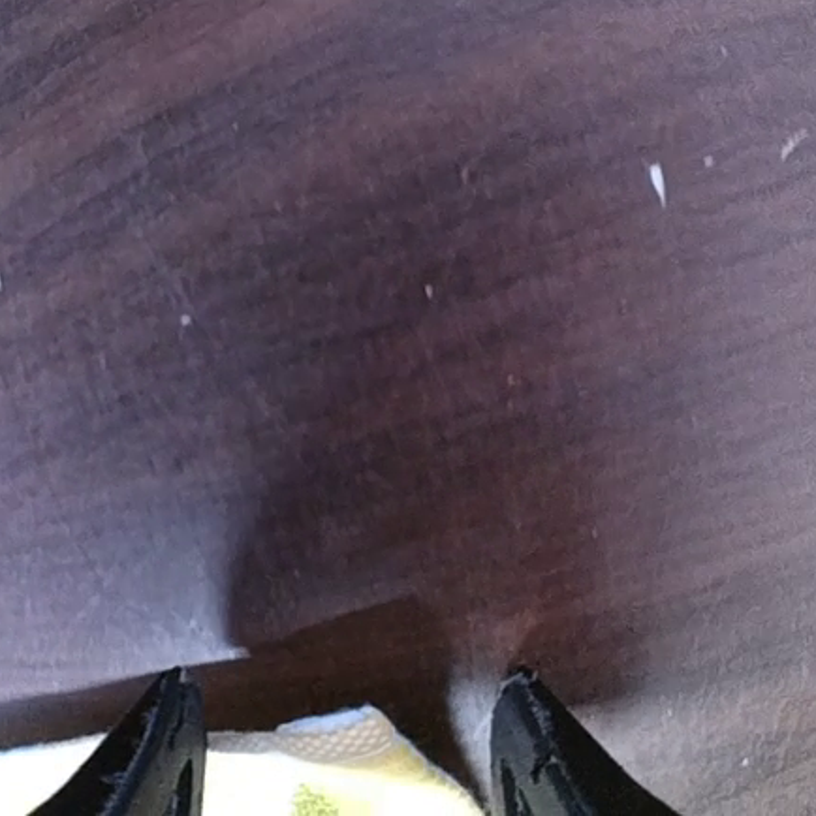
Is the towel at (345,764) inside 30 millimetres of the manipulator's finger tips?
Yes
